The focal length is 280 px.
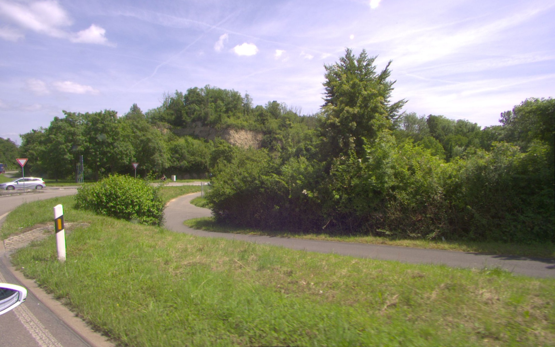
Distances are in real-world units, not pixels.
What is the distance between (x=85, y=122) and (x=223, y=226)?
51149 millimetres

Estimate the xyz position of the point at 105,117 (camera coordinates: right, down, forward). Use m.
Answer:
(-31.24, -10.65, 51.33)

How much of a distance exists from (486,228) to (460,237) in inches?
34.3

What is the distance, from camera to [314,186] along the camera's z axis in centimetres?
1317

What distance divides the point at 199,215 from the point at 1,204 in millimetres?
12678

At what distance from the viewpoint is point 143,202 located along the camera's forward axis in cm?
1086

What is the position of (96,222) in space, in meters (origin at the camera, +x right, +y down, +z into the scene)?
(-5.30, 1.23, 8.28)

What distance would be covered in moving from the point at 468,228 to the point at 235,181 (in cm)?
1193

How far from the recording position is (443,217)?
979cm

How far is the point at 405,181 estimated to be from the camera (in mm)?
11089

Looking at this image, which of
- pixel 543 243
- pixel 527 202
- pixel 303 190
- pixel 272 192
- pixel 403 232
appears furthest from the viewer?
pixel 272 192

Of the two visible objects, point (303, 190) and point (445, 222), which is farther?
point (303, 190)

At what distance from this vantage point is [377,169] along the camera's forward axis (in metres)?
11.5

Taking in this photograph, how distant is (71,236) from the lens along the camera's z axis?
6.59 m

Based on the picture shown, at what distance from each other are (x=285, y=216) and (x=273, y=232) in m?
0.98

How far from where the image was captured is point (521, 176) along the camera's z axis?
28.1 ft

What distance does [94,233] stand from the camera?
23.1 feet

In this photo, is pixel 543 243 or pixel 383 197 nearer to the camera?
pixel 543 243

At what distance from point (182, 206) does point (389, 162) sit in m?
23.6

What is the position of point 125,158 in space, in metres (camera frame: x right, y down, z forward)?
(-27.86, -3.66, 52.06)

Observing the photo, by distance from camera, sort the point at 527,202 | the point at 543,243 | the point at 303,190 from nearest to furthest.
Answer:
1. the point at 543,243
2. the point at 527,202
3. the point at 303,190

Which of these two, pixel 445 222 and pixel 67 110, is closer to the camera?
pixel 445 222

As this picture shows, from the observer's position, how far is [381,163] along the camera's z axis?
41.4ft
